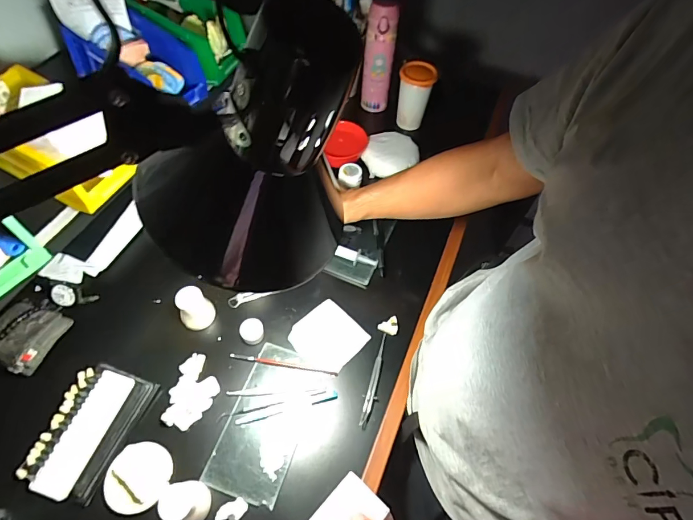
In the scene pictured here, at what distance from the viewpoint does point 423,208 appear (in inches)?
21.85

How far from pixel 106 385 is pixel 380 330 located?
40.1 centimetres

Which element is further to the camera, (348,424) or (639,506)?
(348,424)

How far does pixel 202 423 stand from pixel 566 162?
1.755 feet

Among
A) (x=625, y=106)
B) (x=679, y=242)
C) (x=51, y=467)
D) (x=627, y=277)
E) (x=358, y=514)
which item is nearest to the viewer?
(x=679, y=242)

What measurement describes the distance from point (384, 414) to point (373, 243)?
287mm

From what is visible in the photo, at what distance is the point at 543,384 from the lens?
297 millimetres

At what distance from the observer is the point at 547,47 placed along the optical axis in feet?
3.849

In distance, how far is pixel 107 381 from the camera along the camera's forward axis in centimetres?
55.6

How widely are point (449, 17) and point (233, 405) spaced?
1.309 metres

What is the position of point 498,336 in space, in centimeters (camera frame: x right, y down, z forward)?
(13.9, 7.0, 36.6)

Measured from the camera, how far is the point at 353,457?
54.6 cm

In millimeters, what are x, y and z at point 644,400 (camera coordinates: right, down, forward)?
(164, 77, 220)

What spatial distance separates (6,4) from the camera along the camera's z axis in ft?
2.516

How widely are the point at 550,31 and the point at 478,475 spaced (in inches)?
49.61

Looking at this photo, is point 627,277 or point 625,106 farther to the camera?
point 625,106

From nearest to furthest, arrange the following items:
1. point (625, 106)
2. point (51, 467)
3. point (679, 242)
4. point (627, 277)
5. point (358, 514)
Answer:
point (679, 242)
point (627, 277)
point (625, 106)
point (358, 514)
point (51, 467)

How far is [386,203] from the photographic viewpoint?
57.2 cm

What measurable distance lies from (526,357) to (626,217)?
0.135m

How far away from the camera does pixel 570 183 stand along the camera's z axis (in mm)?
295

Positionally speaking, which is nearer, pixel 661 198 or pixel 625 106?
pixel 661 198

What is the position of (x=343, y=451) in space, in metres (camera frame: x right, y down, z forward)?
(-0.004, 0.263, 0.548)

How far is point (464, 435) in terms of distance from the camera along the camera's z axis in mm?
409
